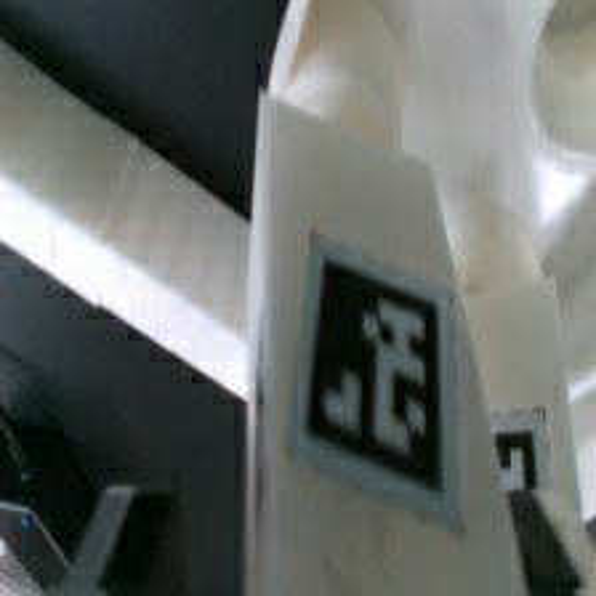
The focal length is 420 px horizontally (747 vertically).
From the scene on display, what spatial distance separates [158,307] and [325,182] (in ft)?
0.291

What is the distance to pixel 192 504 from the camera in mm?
289

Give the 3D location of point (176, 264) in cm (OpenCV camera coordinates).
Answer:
(-4.4, -0.6, 14.8)

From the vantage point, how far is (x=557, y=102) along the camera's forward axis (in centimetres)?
10.7

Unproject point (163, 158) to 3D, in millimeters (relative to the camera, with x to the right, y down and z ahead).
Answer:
(-53, -29, 162)

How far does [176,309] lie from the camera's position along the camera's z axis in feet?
0.483

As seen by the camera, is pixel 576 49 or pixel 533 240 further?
pixel 533 240

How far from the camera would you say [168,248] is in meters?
0.149

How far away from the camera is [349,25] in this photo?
114 millimetres

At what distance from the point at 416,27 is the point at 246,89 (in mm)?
57

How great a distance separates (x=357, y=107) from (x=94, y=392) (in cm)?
20.4

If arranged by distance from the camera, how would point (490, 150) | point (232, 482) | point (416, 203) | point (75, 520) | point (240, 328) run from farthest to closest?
1. point (75, 520)
2. point (232, 482)
3. point (240, 328)
4. point (490, 150)
5. point (416, 203)

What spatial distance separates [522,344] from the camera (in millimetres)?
115

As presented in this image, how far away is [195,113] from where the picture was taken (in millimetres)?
151

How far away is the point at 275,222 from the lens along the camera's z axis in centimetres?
7.3

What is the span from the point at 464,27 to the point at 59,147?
0.133 metres

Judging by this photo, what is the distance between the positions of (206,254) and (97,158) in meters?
0.043

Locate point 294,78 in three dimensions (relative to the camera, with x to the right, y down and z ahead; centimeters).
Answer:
(-0.2, -3.2, 11.2)

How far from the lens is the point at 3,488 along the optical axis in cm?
26.0

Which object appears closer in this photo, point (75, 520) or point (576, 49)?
point (576, 49)

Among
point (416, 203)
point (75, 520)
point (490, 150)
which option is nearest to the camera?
point (416, 203)

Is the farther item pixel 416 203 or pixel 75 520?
pixel 75 520
